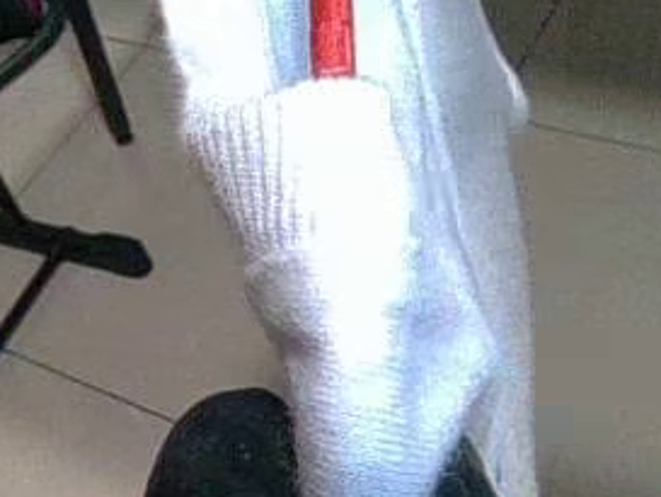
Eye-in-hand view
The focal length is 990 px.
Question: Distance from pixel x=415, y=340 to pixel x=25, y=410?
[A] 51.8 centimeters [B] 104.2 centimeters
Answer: [B]

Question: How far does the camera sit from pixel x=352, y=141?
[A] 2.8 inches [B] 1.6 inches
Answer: [A]

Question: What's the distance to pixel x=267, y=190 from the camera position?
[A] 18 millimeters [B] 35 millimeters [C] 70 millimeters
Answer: [C]

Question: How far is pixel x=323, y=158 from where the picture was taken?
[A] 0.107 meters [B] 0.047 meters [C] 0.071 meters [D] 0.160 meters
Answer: [C]

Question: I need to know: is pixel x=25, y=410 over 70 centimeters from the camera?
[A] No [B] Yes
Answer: [B]

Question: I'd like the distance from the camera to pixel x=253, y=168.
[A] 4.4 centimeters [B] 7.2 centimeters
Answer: [B]

